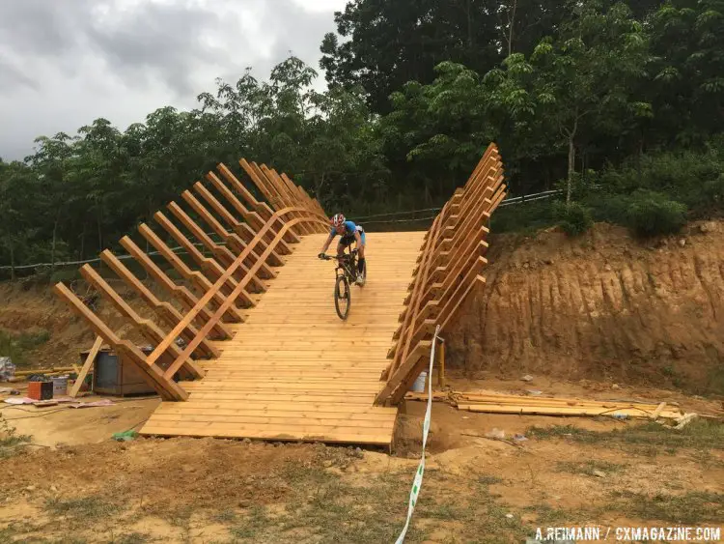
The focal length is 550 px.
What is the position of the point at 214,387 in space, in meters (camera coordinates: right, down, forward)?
(-1.79, 1.41, 6.68)

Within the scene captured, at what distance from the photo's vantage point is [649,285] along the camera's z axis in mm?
10922

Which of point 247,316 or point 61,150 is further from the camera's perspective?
point 61,150

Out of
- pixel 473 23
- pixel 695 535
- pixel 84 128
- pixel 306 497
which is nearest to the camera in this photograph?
pixel 695 535

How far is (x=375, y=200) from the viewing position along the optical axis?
21141mm

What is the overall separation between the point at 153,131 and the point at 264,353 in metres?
12.3

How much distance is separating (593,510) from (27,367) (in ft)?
51.2

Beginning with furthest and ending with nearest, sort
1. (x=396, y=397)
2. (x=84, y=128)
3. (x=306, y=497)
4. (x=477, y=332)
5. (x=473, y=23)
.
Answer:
(x=473, y=23)
(x=84, y=128)
(x=477, y=332)
(x=396, y=397)
(x=306, y=497)

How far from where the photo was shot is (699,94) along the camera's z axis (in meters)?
14.1

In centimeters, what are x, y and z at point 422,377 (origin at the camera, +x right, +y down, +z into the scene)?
(97, 169, 880)

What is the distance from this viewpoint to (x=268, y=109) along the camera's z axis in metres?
16.2

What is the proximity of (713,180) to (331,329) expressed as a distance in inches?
372

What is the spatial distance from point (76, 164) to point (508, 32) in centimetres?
1769

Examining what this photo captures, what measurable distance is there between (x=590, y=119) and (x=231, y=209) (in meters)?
13.3

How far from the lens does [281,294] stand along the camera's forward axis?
9109 mm

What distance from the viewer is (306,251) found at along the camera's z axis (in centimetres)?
1099

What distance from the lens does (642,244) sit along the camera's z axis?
1167cm

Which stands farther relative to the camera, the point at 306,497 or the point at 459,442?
the point at 459,442

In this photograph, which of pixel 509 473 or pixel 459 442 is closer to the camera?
pixel 509 473

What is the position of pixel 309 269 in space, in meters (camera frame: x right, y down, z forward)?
(-0.96, -0.05, 10.02)

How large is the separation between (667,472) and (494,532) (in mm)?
2098

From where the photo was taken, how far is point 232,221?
9750 mm

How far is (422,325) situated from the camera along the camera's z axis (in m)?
6.11
